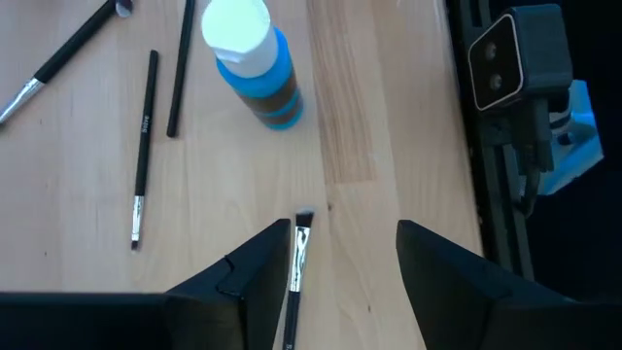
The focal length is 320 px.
how do i move the hand so it points straight at the blue bottle, left/right and up/down
No need to be exact.
Left 4 centimeters and up 6 centimeters.

Moving forward 5 centimeters along where it's aimed, does the hand stay short of the blue bottle? True or false?
False.

